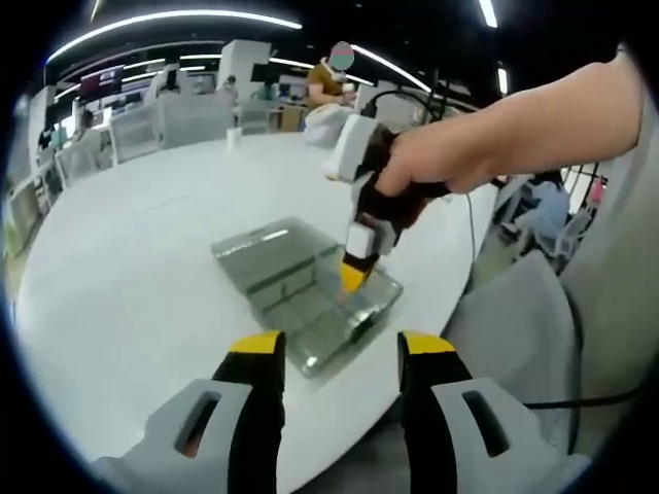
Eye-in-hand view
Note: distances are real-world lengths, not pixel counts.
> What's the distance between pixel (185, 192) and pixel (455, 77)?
around 5539 mm
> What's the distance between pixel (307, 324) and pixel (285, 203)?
around 311 mm
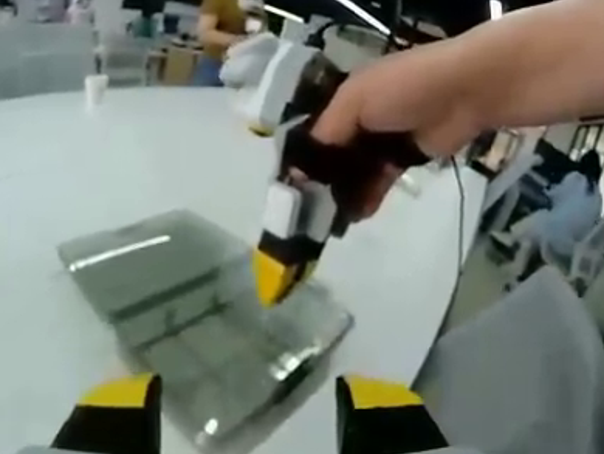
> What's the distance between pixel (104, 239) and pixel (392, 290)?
around 349 mm
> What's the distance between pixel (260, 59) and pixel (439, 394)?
around 336 mm
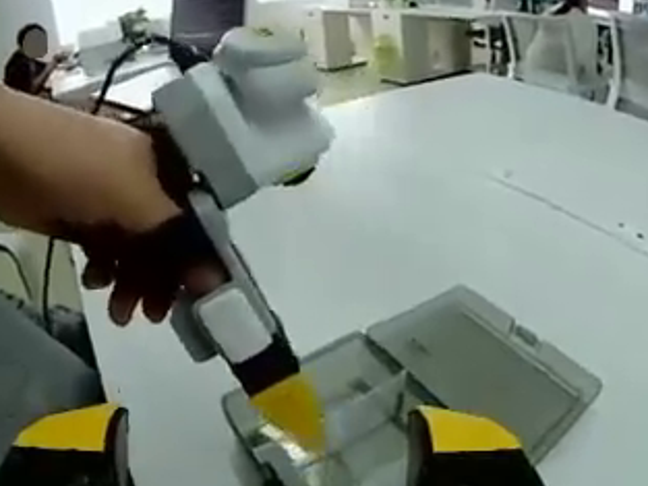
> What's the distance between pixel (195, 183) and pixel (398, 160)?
around 554 mm
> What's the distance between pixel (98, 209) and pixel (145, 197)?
around 20 mm
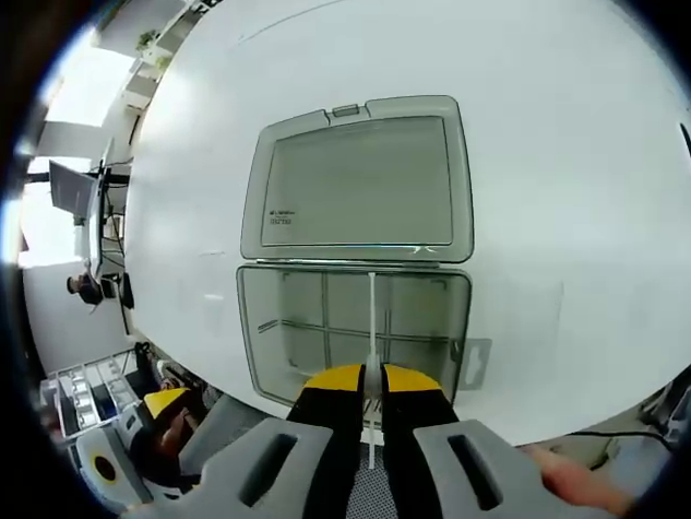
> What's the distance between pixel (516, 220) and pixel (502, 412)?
around 170 mm
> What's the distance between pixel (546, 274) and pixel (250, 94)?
around 360 mm
